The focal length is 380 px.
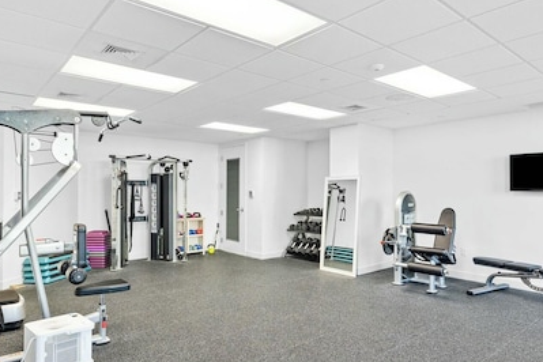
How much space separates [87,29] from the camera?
2.87 m

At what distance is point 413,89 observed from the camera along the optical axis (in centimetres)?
450

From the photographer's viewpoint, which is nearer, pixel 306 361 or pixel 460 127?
pixel 306 361

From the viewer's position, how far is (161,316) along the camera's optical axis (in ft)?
13.9

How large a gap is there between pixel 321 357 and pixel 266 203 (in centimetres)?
511

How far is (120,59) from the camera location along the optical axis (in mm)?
3456

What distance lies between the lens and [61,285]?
561 cm

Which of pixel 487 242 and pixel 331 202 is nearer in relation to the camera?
pixel 487 242

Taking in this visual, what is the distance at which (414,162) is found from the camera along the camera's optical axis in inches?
265

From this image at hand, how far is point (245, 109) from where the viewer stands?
5.44 m

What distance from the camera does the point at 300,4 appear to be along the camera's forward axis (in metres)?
2.48

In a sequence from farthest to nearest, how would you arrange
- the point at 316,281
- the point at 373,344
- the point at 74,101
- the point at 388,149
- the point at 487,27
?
1. the point at 388,149
2. the point at 316,281
3. the point at 74,101
4. the point at 373,344
5. the point at 487,27

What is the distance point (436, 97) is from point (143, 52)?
3461 millimetres

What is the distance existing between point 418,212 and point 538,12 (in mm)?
4474

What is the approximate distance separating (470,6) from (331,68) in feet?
4.66

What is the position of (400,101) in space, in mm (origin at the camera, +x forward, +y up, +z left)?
(4933, 1037, -1706)

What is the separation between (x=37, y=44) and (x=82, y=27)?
22.1 inches

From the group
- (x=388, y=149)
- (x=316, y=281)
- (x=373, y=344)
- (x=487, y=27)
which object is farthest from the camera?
(x=388, y=149)

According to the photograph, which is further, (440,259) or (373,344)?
(440,259)

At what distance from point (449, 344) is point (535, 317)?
1527mm

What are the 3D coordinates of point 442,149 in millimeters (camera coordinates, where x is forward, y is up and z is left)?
(6289, 532, -2901)

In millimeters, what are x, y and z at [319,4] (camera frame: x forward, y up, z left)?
(2486, 1143, -317)

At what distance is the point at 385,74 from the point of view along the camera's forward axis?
3839 mm
